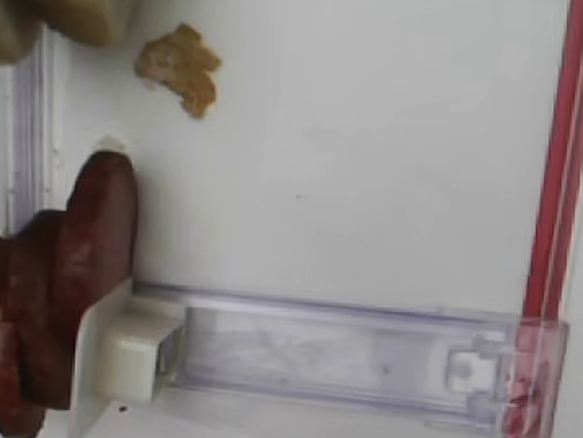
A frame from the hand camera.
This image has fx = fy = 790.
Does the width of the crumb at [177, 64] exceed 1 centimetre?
yes
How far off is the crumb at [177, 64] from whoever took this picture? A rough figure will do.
Somewhere near 24 centimetres.
